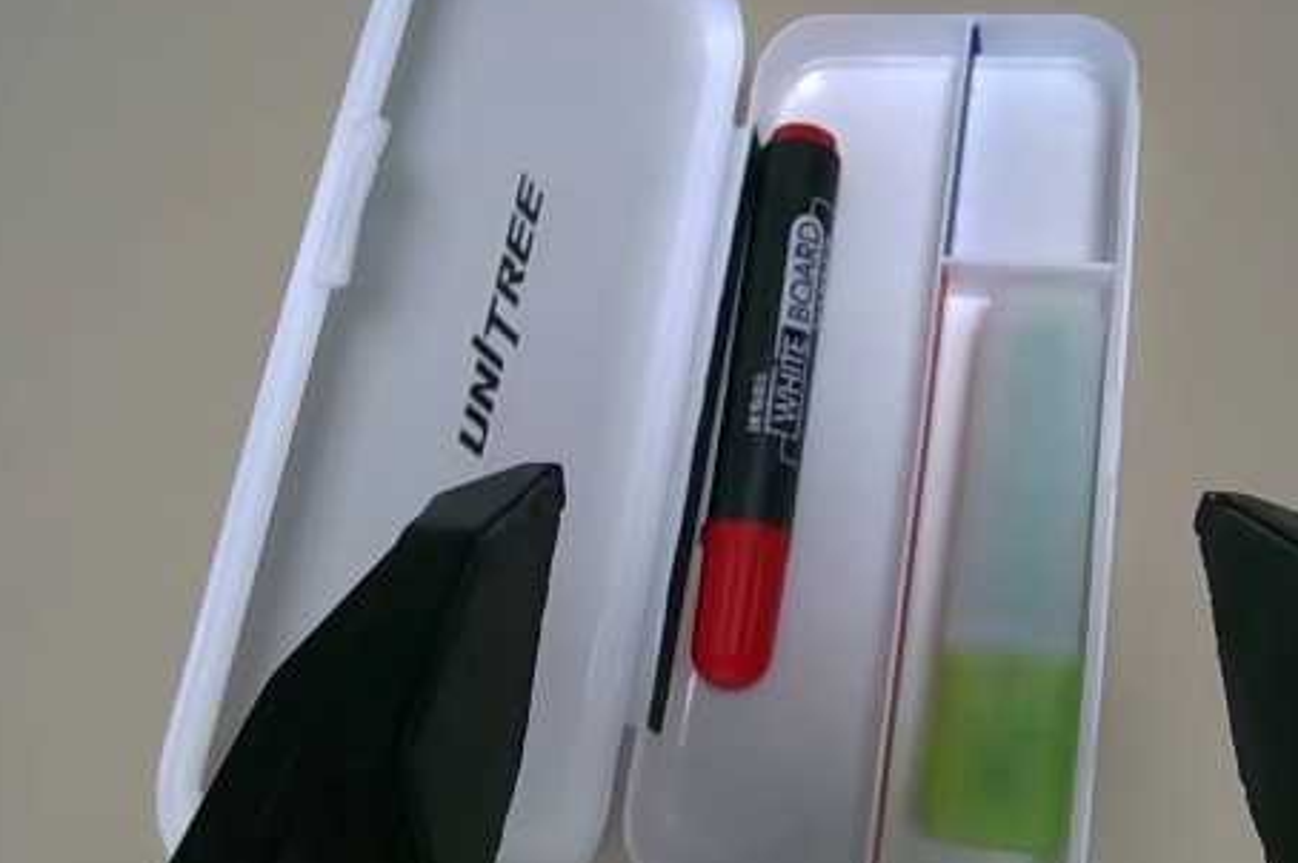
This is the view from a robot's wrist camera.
Between the marker at pixel 799,164 and the case at pixel 507,284, the nearer to the camera turns out to be the case.
